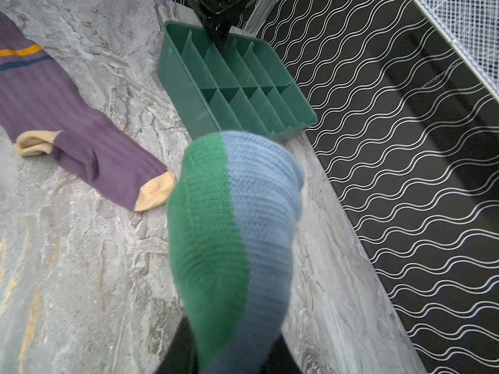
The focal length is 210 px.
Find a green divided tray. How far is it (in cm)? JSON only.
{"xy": [237, 90], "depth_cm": 41.5}
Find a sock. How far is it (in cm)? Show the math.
Position in the image: (21, 84)
Edges: (16, 151), (77, 88)
Size in pixels = √((77 − 16)² + (151 − 88)²) = 88 px
Physical size ≈ 11.0 cm
Depth = focal length × physical size / size in pixels = 210 × 11.0 / 88 = 26.2 cm
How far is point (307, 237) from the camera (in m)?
0.43
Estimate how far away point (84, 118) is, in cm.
27.8
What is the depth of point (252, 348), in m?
0.05
